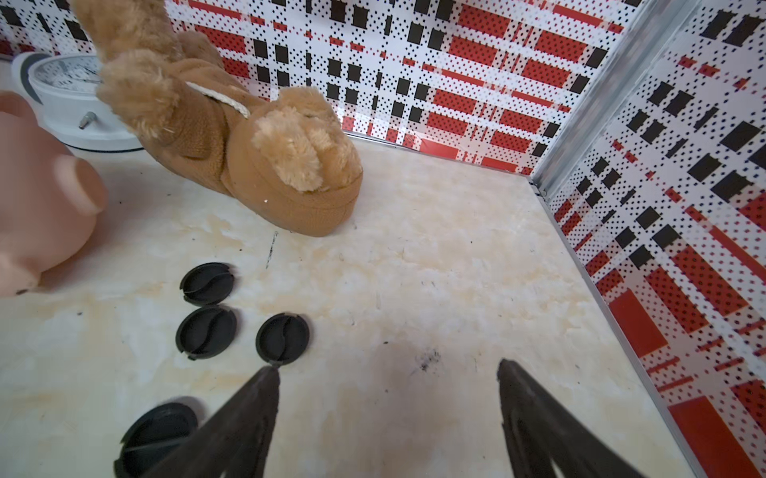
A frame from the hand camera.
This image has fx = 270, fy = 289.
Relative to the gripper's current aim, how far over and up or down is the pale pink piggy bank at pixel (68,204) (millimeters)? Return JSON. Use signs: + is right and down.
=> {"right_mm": -209, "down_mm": -26}
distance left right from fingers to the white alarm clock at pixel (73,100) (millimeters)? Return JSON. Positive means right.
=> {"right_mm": -304}
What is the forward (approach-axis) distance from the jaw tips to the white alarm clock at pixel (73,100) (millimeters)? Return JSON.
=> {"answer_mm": 219}
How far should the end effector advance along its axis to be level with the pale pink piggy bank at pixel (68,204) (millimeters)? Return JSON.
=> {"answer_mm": 100}
